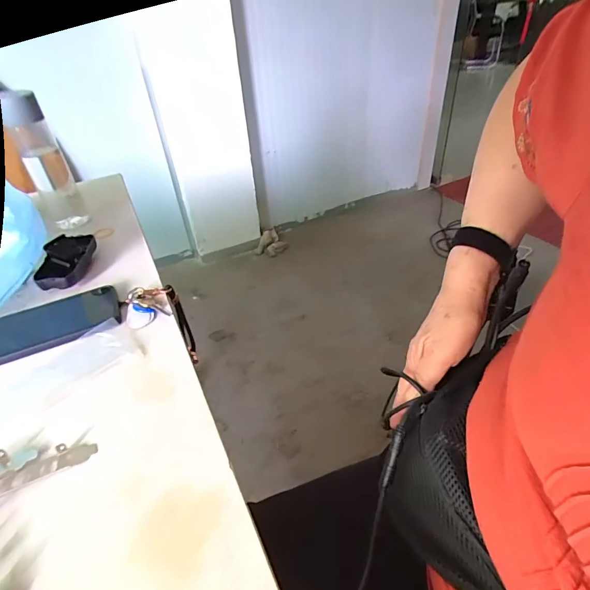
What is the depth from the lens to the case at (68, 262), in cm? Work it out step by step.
Opposite edges: (37, 284), (93, 235)
Real size across the line of sight ≈ 10.3 cm
Apparent size = √((93 - 37)² + (284 - 235)²) = 74 px
Focal length ≈ 370 px
Distance from the camera = focal length × real size / apparent size = 370 × 10.3 / 74 = 51.5 cm
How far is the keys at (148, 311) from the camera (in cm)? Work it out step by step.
Opposite edges: (126, 310), (172, 310)
Real size across the line of sight ≈ 5.4 cm
Apparent size = 172 - 126 = 46 px
Distance from the camera = focal length × real size / apparent size = 370 × 5.4 / 46 = 43.4 cm
